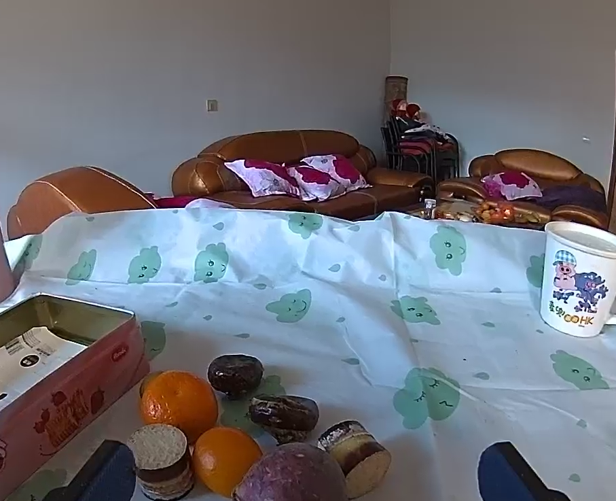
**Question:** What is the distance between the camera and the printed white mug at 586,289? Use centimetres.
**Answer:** 33.3 centimetres.

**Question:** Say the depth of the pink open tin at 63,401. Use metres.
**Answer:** 0.220 metres.

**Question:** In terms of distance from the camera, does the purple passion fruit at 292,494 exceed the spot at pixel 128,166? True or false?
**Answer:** False.

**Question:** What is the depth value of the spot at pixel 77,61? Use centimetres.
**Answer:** 214.9 centimetres.

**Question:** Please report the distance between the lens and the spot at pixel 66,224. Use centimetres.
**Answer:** 55.0 centimetres.

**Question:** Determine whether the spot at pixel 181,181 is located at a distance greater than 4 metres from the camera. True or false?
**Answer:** False.

